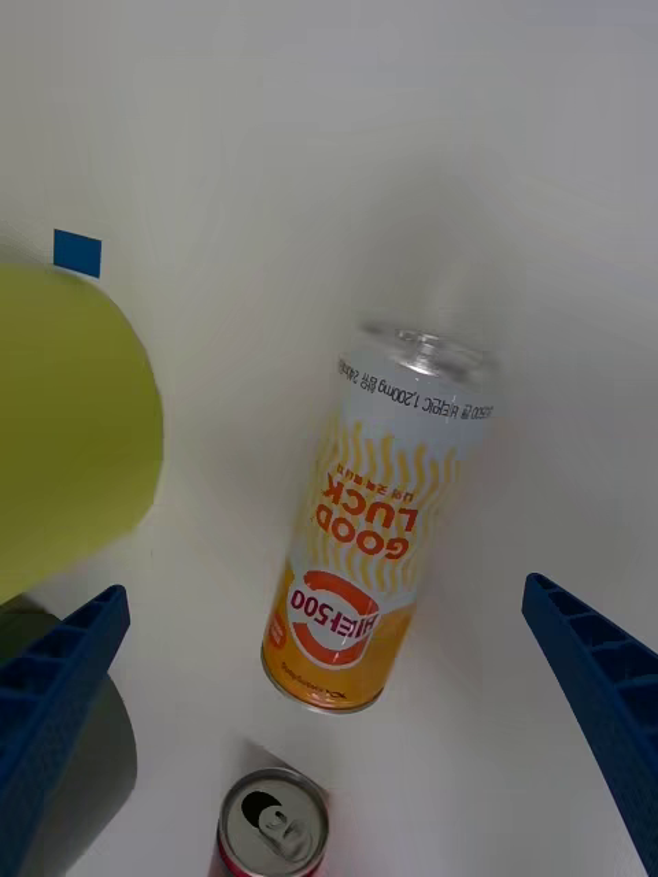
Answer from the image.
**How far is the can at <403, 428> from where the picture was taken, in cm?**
Around 15.1 cm

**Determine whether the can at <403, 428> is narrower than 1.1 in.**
Nope

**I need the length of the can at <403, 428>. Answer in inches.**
Around 5.5 in

